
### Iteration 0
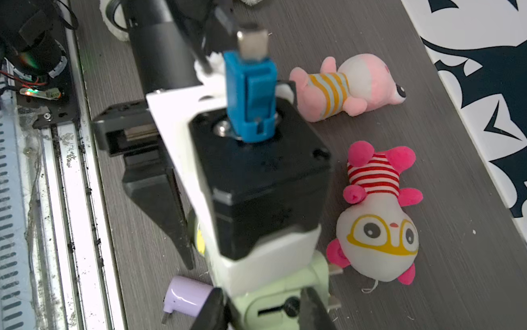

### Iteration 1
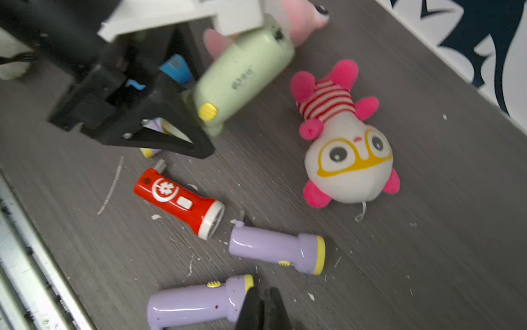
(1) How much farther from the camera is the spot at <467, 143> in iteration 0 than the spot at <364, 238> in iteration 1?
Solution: 17.1 centimeters
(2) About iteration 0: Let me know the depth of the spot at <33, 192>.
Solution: 36.9 centimeters
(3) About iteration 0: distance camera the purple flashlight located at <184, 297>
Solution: 35.2 centimeters
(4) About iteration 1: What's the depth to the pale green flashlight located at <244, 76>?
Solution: 17.9 centimeters
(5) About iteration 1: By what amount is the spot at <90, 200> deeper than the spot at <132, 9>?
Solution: 22.4 centimeters
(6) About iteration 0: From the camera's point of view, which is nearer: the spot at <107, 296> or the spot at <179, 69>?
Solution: the spot at <179, 69>
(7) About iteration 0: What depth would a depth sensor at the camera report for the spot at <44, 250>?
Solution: 35.9 centimeters
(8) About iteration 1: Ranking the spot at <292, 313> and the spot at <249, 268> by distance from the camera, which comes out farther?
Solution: the spot at <249, 268>
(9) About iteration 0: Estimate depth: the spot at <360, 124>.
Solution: 51.8 centimeters
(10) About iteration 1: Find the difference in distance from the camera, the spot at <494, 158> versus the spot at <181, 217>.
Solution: 12.6 centimeters
